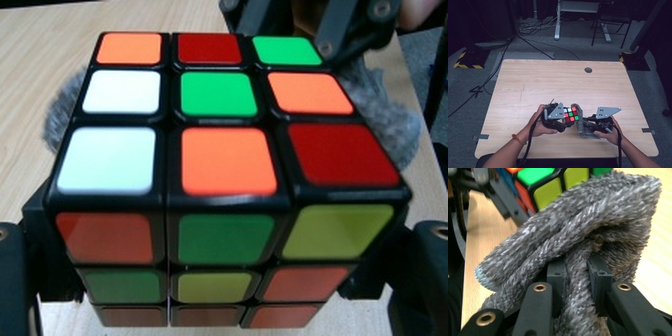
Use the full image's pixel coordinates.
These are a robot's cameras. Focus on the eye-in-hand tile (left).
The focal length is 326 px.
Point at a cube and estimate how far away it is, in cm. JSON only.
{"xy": [220, 149], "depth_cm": 6.3}
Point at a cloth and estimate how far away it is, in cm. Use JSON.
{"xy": [385, 123], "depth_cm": 10.5}
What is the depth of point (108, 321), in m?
0.10
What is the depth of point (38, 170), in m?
0.28
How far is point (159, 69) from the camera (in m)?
0.08
